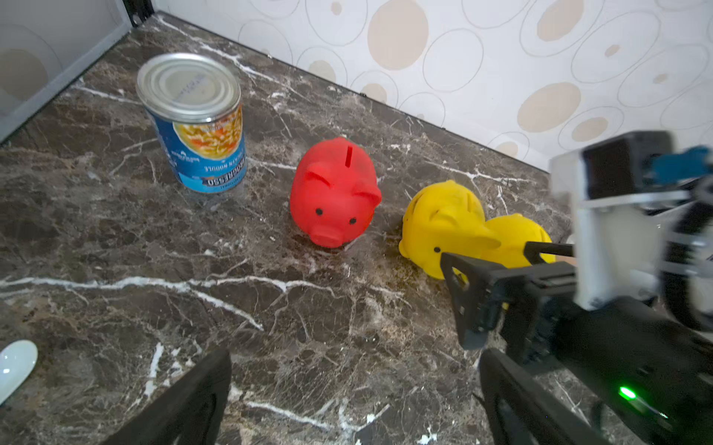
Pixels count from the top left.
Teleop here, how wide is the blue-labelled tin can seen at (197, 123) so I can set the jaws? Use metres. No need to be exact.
~0.08 metres
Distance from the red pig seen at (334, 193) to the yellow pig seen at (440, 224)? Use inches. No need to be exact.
~5 inches
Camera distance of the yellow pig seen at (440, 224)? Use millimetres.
~280 millimetres
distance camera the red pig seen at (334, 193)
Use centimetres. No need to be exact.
~25 centimetres
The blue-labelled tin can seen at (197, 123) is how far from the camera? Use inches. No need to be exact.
~9 inches
